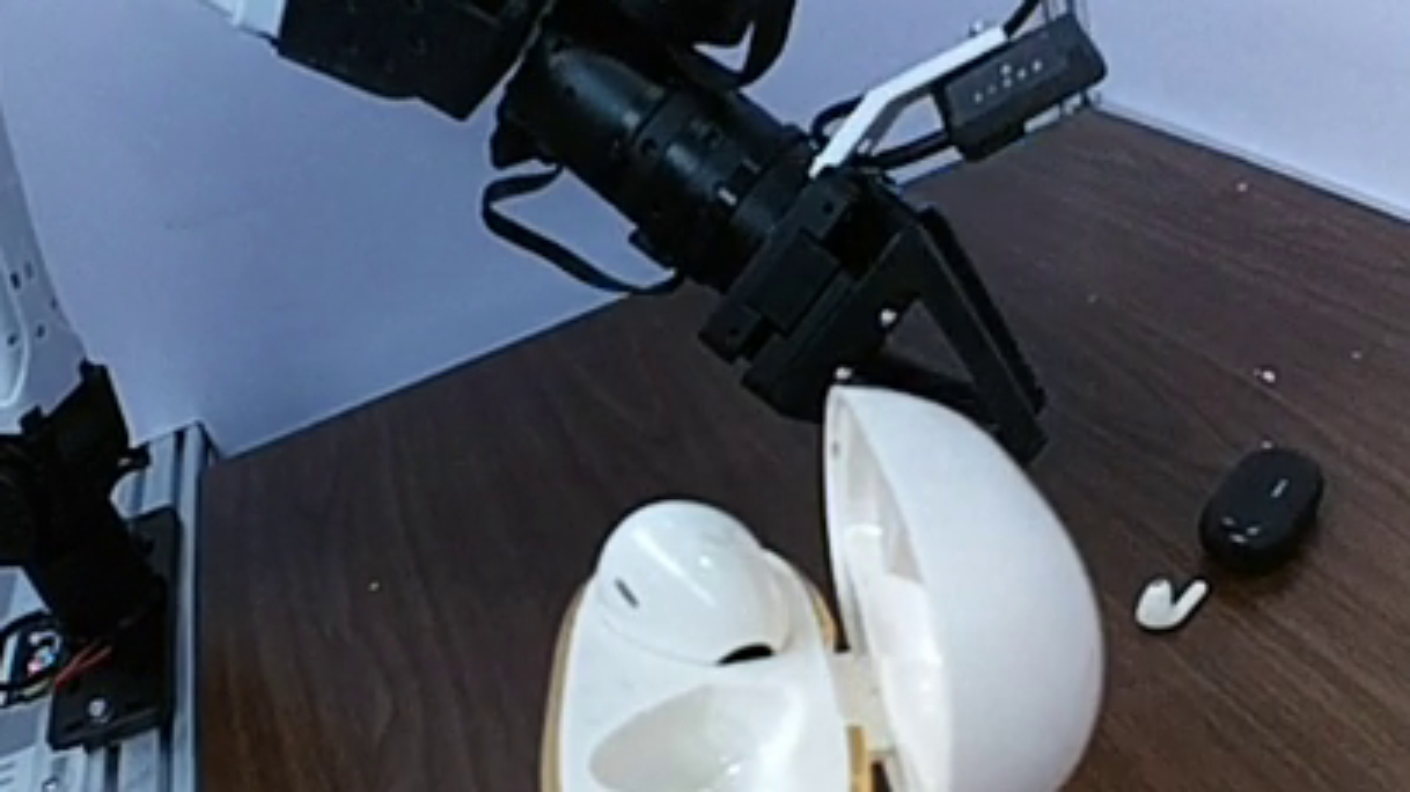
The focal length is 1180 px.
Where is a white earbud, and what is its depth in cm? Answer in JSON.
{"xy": [685, 585], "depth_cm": 9.1}
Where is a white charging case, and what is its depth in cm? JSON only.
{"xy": [710, 786], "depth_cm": 7.6}
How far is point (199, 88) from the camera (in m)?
0.698
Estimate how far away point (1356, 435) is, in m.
0.462
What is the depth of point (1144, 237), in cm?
67.2
